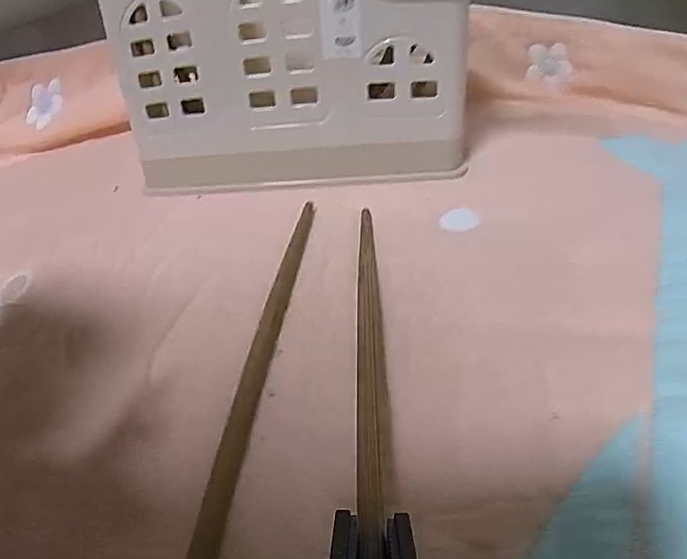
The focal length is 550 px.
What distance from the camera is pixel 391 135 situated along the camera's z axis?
291 mm

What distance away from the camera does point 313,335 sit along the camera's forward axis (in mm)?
208

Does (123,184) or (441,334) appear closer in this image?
(441,334)

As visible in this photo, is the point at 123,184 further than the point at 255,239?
Yes

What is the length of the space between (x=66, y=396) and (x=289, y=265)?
0.110 meters

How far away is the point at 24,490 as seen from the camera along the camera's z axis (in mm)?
159

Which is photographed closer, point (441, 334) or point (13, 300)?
point (441, 334)

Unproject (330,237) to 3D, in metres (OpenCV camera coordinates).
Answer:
(-0.006, -0.020, 0.262)

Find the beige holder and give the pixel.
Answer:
(295, 76)

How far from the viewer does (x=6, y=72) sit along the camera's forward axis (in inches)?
16.23

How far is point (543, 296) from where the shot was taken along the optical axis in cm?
22.0

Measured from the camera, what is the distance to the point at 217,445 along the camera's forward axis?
17.0 centimetres

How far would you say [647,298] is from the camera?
216 mm

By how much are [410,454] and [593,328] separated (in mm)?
95

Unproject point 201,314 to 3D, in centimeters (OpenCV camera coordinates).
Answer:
(-5.9, 1.3, 22.4)

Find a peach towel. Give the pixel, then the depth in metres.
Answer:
(315, 378), 0.191 metres

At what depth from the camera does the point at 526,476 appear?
0.153 metres

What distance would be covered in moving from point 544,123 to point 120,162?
30.1 centimetres

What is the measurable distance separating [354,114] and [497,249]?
0.340ft
